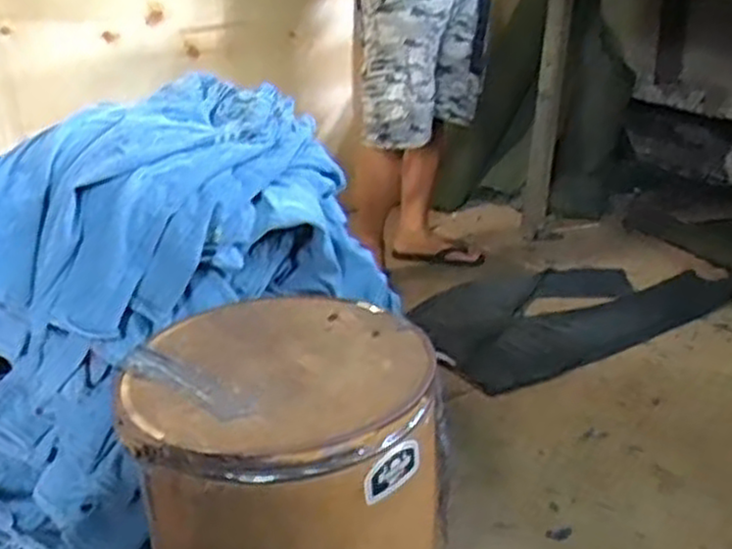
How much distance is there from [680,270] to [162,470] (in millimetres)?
1571

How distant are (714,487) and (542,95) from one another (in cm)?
119.4

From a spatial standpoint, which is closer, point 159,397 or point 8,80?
point 159,397

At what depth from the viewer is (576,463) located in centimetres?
131.7

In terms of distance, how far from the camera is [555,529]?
1167 mm

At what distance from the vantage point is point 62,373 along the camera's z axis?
42.27 inches

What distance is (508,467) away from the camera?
1.293 m

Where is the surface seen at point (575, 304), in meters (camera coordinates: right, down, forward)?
(0.508, 0.072, 1.854)

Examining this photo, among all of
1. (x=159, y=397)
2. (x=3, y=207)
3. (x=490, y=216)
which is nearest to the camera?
(x=159, y=397)

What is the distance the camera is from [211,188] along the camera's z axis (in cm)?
105.4

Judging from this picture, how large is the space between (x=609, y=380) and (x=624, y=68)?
1.230m

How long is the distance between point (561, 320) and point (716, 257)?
560 millimetres

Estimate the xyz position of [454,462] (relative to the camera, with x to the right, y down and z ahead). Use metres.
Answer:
(0.148, 0.314, 1.281)

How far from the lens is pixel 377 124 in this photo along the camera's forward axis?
179.1 centimetres

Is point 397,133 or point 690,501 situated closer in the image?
point 690,501

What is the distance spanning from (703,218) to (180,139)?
163.1 cm

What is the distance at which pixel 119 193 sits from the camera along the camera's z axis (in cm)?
101.5

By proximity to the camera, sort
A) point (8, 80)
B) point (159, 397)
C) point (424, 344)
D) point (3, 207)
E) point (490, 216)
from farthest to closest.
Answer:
1. point (490, 216)
2. point (8, 80)
3. point (3, 207)
4. point (424, 344)
5. point (159, 397)

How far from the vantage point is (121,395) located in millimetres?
824

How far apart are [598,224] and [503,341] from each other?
0.701 metres

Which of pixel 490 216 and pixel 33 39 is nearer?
pixel 33 39

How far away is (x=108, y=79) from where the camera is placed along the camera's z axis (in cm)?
196.4

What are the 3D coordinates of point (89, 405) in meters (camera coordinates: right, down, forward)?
(-0.404, 0.191, 1.115)
